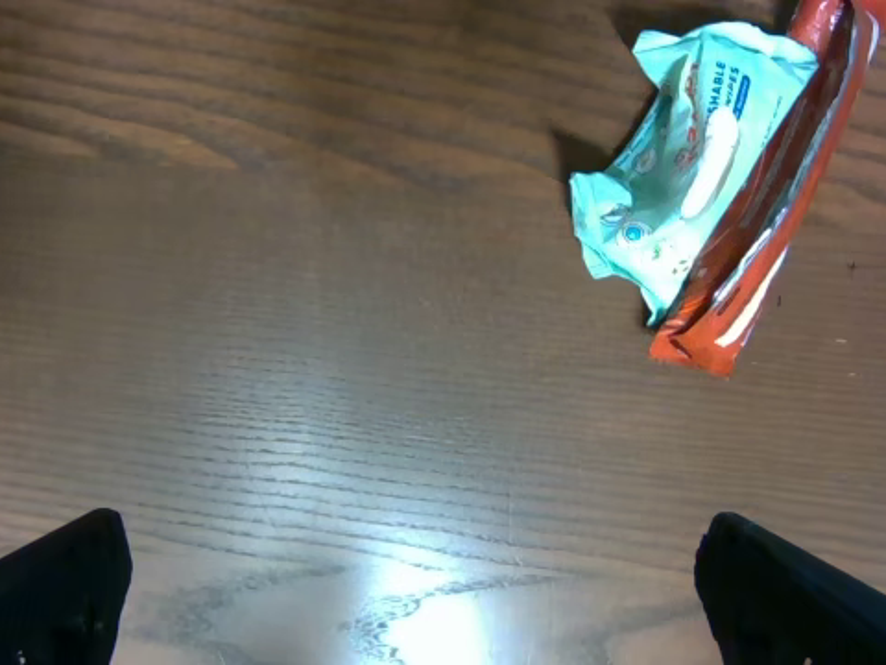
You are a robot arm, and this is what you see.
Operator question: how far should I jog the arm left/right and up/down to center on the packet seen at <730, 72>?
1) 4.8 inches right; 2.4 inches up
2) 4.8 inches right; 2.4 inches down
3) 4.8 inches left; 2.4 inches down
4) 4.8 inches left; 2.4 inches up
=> 1
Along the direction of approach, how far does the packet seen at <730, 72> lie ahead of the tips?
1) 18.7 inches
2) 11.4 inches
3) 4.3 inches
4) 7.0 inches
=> 4
